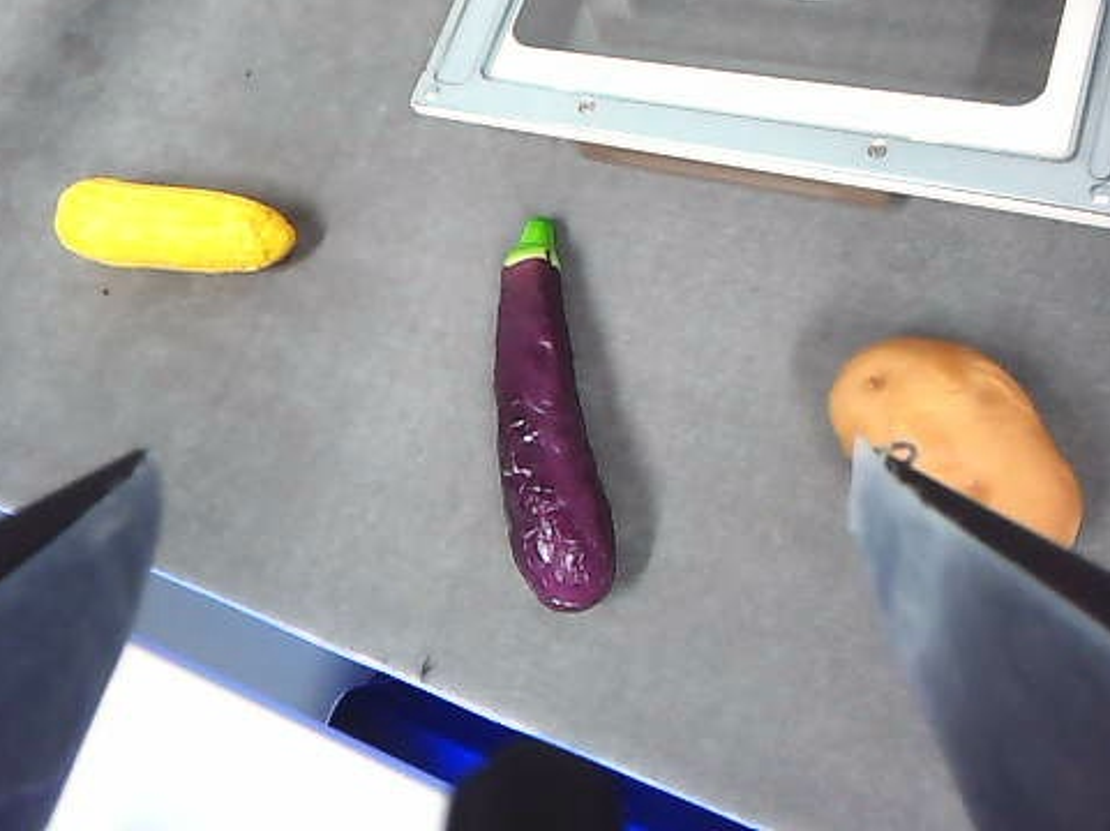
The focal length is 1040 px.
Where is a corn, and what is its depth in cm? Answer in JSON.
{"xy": [174, 222], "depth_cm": 49.5}
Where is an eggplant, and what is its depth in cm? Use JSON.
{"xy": [548, 418], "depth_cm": 40.7}
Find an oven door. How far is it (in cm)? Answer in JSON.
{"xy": [801, 26], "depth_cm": 47.8}
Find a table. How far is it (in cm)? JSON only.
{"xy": [227, 1], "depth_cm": 59.4}
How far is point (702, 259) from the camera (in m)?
0.45
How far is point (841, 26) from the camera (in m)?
0.47
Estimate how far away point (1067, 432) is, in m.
0.38
